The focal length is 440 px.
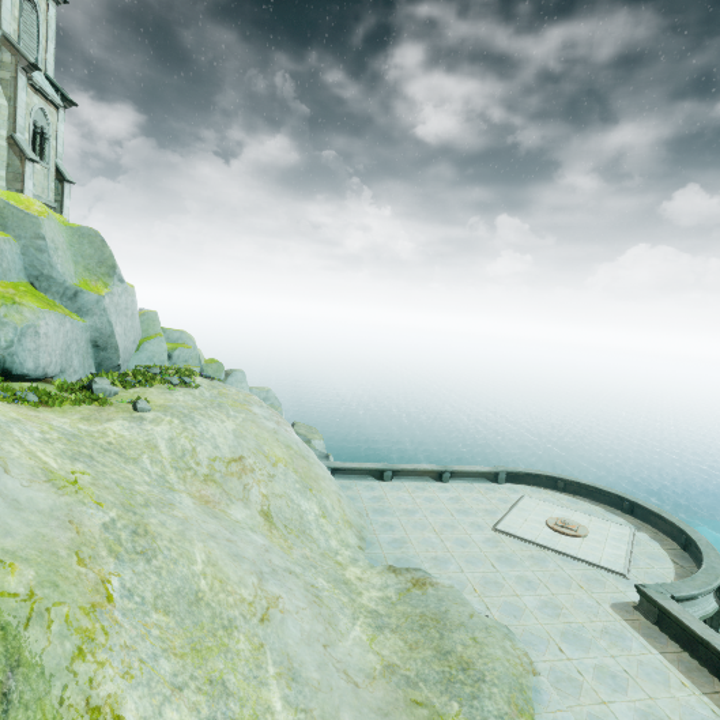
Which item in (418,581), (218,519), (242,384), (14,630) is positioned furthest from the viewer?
(242,384)

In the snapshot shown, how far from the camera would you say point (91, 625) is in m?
7.61

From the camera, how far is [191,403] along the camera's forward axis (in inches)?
753

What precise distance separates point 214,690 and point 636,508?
2410 centimetres

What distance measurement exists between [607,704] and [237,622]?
10.2m

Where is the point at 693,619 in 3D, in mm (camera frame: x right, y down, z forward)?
(10970, 8519, 14396)

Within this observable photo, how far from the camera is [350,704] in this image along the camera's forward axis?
10286 mm

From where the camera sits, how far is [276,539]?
49.9 ft

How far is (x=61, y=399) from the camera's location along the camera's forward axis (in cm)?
1560

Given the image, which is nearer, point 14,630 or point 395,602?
point 14,630

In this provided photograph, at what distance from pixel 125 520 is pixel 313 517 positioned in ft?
29.4

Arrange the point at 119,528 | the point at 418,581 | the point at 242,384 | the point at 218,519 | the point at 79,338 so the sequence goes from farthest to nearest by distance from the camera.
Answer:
the point at 242,384 → the point at 79,338 → the point at 418,581 → the point at 218,519 → the point at 119,528

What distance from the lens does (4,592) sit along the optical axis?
686cm

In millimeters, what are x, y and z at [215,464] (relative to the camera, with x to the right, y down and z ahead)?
(-5216, 3772, 15981)

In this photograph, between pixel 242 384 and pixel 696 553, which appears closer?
pixel 696 553

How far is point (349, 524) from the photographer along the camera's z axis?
1925 centimetres

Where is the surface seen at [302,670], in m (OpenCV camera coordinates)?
(-1.35, 7.34, 10.56)

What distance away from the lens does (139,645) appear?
8115 millimetres

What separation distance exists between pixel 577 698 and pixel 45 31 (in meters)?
40.4

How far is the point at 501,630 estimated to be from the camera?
14009 mm

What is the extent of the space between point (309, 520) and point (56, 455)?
31.6 ft

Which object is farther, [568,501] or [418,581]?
[568,501]

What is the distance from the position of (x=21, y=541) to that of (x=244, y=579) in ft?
17.6
